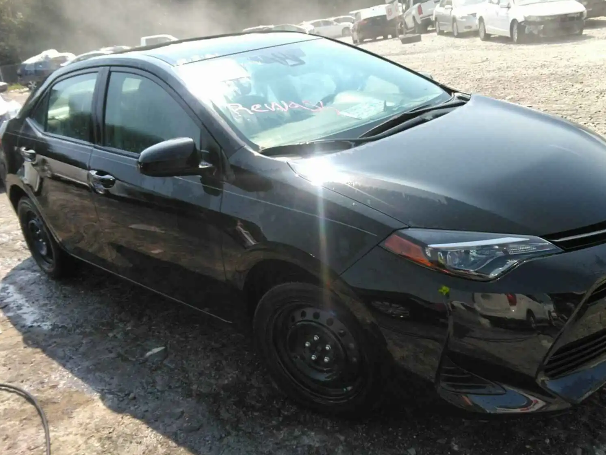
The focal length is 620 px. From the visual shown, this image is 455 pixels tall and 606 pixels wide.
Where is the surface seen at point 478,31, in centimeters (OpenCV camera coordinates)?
(538, -598, 1898)

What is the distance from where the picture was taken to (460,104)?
3536 mm

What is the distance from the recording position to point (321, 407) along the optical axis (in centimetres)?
282

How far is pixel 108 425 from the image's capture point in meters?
3.10

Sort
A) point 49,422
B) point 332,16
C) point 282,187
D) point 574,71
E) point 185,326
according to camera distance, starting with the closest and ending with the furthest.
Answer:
point 282,187, point 49,422, point 185,326, point 574,71, point 332,16

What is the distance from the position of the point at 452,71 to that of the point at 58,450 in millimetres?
11186

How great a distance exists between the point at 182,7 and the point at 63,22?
9.10m

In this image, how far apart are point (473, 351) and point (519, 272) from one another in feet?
1.09

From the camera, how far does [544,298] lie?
2.16 metres

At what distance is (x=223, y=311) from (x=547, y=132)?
6.14 ft

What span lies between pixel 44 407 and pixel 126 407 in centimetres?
48

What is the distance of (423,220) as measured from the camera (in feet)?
7.74

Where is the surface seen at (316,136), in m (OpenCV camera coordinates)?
(0.06, -0.44, 3.03)

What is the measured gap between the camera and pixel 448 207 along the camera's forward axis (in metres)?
2.41

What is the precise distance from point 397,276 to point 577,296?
2.11 ft

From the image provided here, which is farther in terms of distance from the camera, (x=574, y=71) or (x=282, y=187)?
(x=574, y=71)

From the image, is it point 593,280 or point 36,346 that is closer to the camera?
point 593,280

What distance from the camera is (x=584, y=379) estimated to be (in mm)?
2291

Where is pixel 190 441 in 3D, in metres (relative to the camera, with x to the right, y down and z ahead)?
(-0.52, 0.99, 2.88)

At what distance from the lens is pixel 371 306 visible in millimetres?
2398

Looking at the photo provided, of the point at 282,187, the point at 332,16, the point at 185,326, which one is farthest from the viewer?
the point at 332,16

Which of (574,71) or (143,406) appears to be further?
(574,71)

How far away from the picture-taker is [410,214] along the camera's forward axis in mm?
2393
